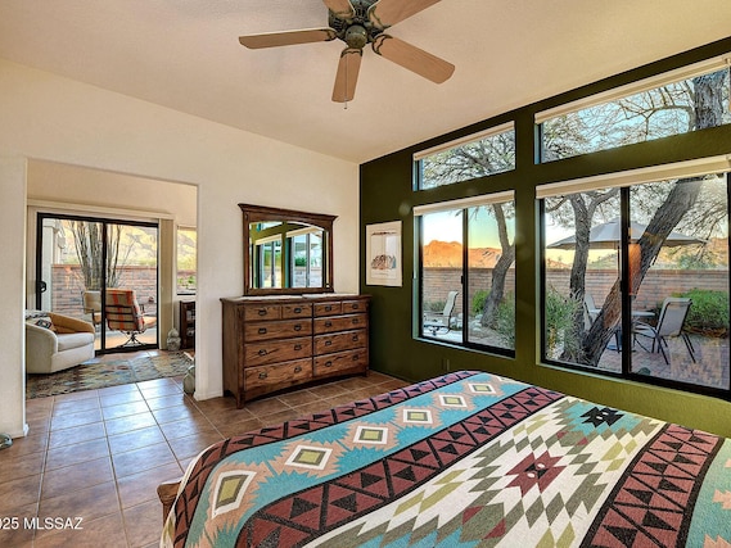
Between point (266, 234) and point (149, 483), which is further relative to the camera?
point (266, 234)

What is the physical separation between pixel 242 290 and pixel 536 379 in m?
3.08

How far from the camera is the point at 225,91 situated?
10.1 ft

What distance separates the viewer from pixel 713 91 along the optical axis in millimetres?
2250

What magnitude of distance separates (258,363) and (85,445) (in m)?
1.37

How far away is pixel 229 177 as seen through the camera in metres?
3.88

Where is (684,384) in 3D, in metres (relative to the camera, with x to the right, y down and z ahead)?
(2.20, 0.76, 2.36)

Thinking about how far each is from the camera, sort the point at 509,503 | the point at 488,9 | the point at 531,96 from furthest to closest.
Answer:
the point at 531,96, the point at 488,9, the point at 509,503

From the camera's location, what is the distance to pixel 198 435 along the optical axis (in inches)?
115

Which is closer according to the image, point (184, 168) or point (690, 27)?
point (690, 27)

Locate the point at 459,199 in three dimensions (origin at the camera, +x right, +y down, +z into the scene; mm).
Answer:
(973, -767, 3647)

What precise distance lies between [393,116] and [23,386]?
3797 mm

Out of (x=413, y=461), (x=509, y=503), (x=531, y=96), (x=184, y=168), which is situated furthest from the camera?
(x=184, y=168)

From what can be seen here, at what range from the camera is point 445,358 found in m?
3.78

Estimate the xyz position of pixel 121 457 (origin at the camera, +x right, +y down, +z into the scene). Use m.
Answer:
(-1.70, 1.29, 2.60)

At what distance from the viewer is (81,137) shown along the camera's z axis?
3.07 metres

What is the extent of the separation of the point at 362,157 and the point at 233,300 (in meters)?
2.44

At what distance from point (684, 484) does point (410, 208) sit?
3469mm

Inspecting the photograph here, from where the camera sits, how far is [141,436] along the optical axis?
9.52 ft

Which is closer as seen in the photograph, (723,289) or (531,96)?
(723,289)

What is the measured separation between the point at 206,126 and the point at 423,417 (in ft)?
11.6

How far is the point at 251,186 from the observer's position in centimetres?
403

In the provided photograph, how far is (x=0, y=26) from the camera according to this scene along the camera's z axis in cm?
237
